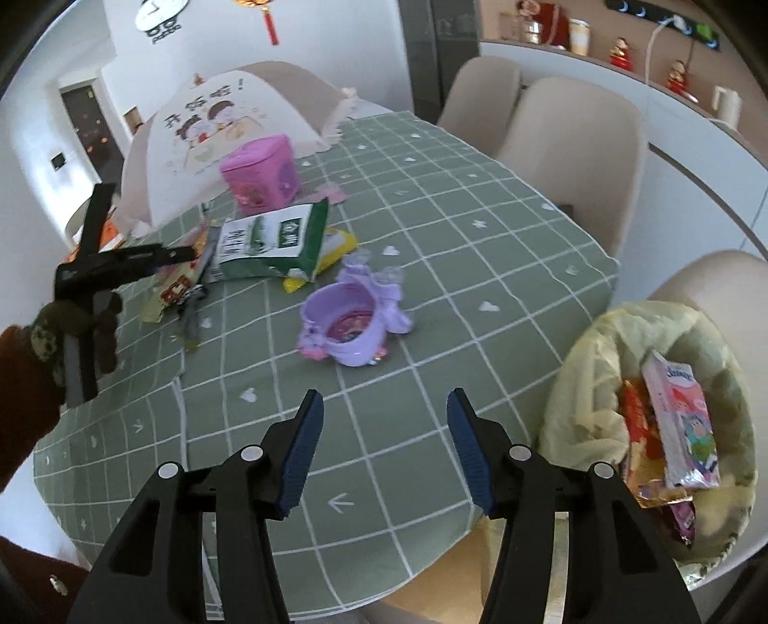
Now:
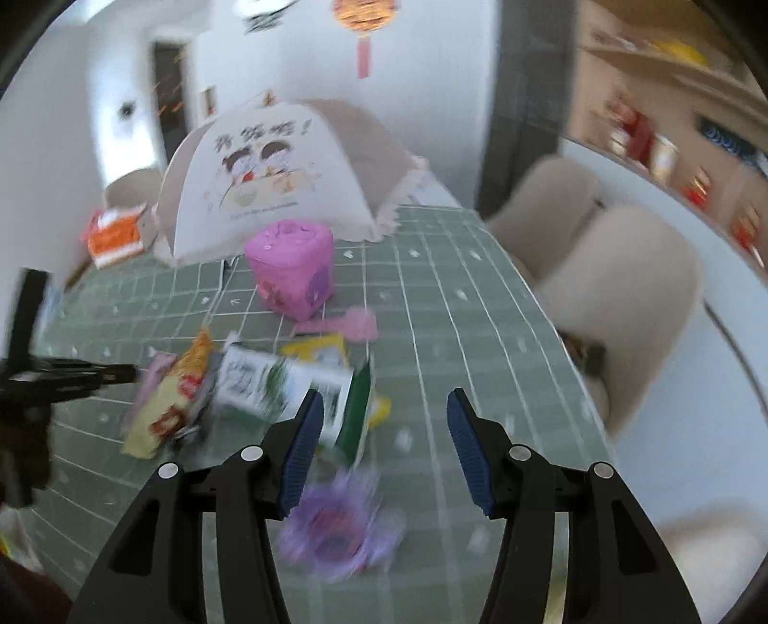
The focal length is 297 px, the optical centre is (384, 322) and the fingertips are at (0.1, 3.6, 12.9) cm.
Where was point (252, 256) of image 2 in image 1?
[225, 168]
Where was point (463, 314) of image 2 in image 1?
[416, 168]
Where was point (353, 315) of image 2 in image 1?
[321, 190]
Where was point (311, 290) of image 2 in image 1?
[282, 179]
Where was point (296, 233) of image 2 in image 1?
[259, 142]
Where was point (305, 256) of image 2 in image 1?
[270, 149]
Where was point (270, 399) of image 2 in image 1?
[254, 244]
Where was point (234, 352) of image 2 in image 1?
[227, 225]
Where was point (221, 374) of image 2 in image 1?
[218, 246]
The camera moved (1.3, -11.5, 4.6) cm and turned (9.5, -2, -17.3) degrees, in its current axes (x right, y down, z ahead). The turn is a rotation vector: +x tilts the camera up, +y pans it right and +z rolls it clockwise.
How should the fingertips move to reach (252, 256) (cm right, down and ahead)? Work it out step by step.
In image 1: (225, 168)
Lens distortion: too large to triangulate
Depth by eye ~ 28.1 cm
Right of the camera ~ -13.7 cm
Down from the camera ~ -6.9 cm
Offset = (right, down, depth) - fingertips = (-13.7, -6.9, 28.1) - (0.1, 3.6, 12.9) = (-13.8, -10.5, 15.2) cm
Between the fingers? no
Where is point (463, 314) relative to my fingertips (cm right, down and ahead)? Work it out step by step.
In image 1: (416, 168)
Lens distortion: too large to triangulate
Depth by eye ~ 35.4 cm
Right of the camera ~ 9.6 cm
Down from the camera ~ -1.1 cm
Offset = (right, down, depth) - fingertips = (9.6, -1.1, 35.4) - (0.1, 3.6, 12.9) = (9.5, -4.7, 22.5) cm
Between the fingers? no
